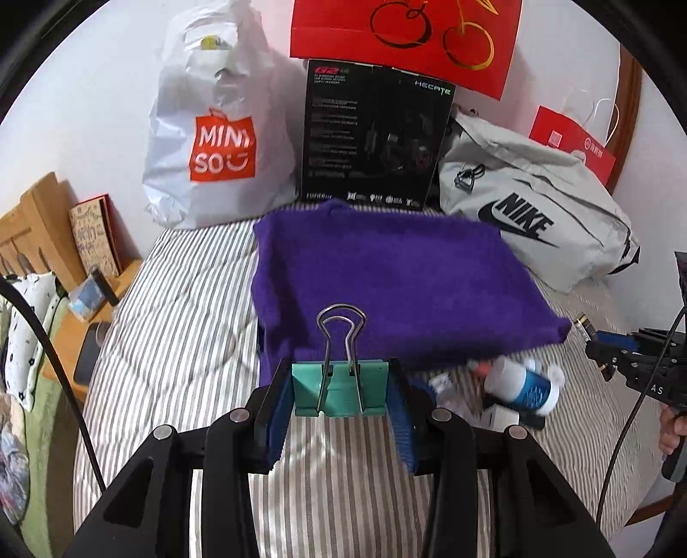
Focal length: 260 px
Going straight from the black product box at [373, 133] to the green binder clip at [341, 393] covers 352 millimetres.
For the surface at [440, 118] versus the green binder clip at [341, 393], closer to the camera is the green binder clip at [341, 393].
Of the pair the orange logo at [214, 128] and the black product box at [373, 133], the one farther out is the black product box.
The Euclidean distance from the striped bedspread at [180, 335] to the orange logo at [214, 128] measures 234 millimetres.
